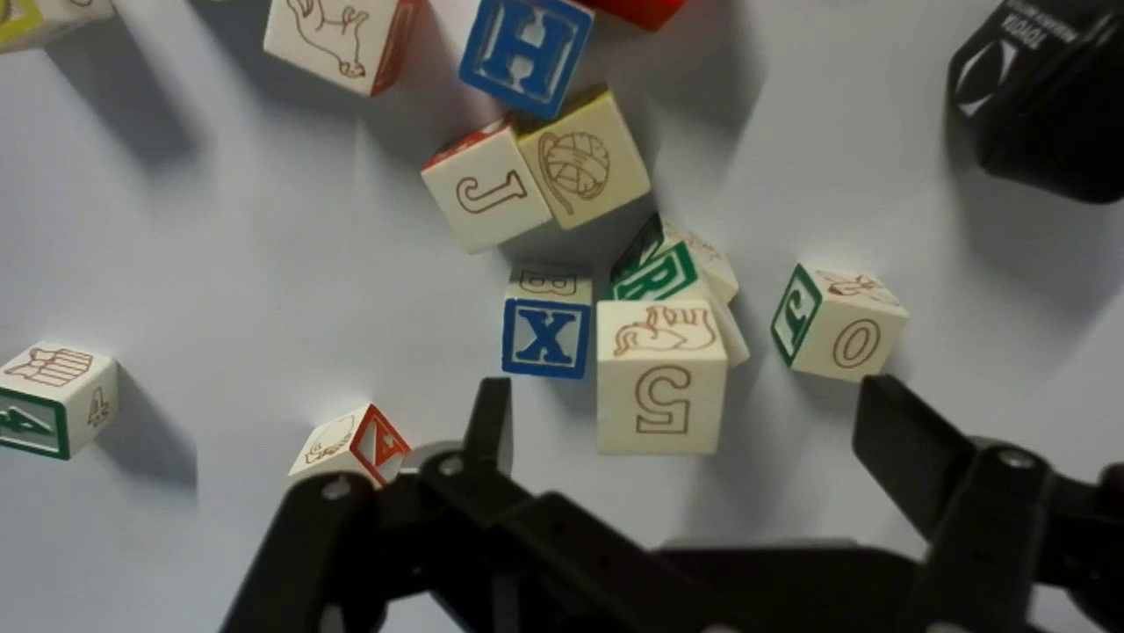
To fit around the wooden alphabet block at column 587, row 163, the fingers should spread 3.0 cm.
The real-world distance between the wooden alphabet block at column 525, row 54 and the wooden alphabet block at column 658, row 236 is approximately 6.9 cm.
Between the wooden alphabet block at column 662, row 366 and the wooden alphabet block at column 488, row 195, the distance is 7.8 cm.
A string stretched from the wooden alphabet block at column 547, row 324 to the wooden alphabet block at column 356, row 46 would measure 9.9 cm.
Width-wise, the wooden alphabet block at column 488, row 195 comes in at 3.0 cm.
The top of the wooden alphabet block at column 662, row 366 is 8.6 cm above the work surface.
